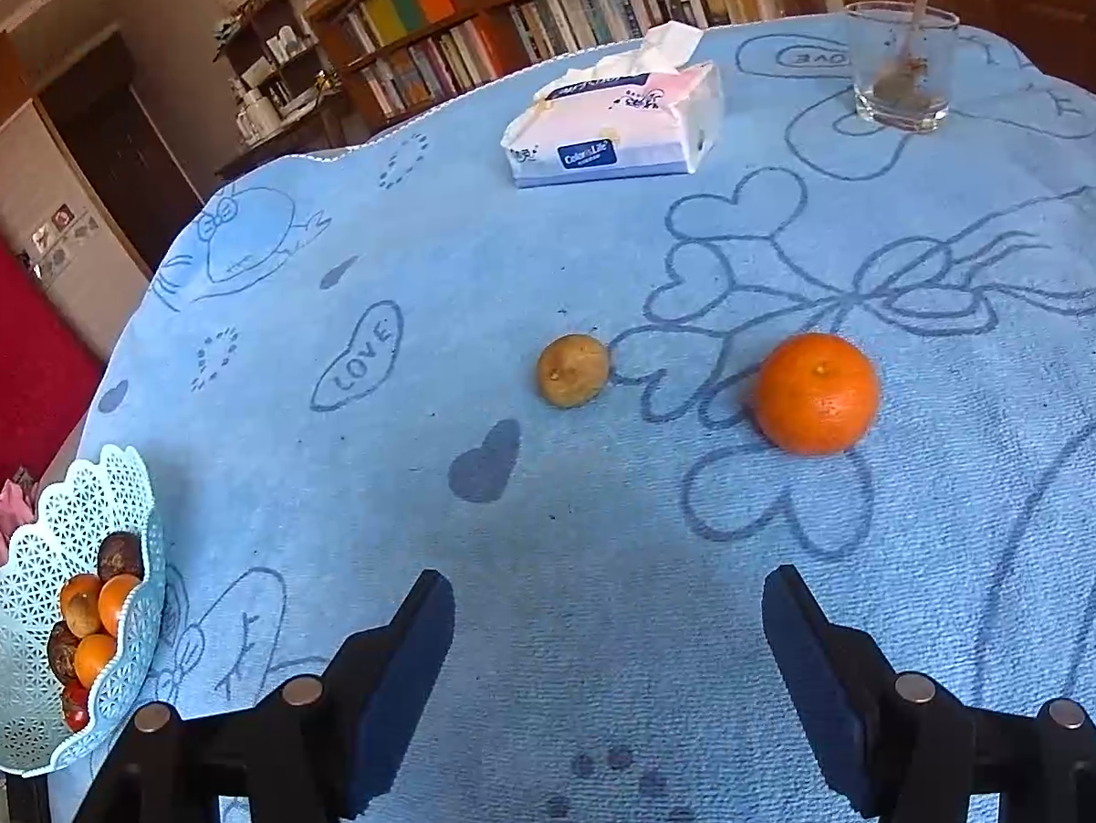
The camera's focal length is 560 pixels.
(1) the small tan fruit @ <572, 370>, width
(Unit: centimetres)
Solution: 2.8 cm
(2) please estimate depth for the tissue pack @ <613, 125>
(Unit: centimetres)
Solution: 29.0 cm
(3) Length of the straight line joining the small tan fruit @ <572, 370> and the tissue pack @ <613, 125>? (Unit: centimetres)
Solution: 17.5 cm
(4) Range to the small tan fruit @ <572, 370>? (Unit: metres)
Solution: 0.206 m
